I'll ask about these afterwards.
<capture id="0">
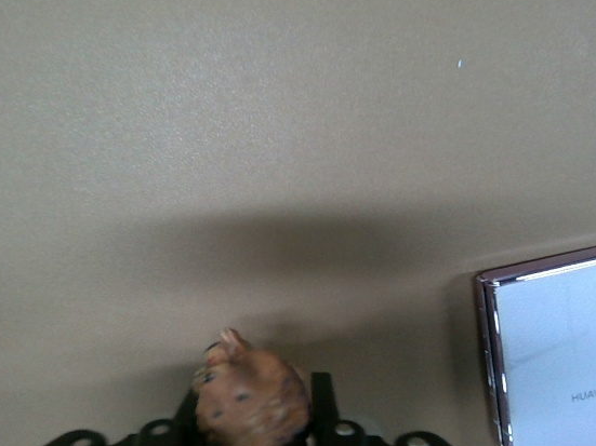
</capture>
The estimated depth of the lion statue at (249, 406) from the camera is 116 mm.
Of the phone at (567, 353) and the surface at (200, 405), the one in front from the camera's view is the surface at (200, 405).
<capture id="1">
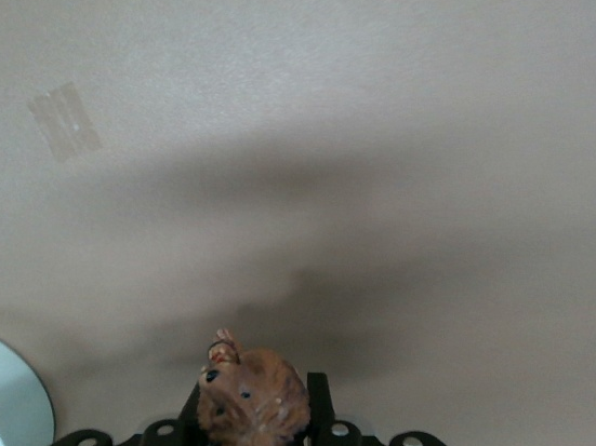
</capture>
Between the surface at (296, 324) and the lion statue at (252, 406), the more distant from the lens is the surface at (296, 324).
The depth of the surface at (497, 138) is 195 mm.
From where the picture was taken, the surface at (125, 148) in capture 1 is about 187 mm away.
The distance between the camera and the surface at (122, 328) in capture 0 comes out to 170 mm.
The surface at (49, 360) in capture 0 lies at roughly 169 mm from the camera.
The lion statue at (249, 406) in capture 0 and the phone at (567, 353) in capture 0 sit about 134 mm from each other.
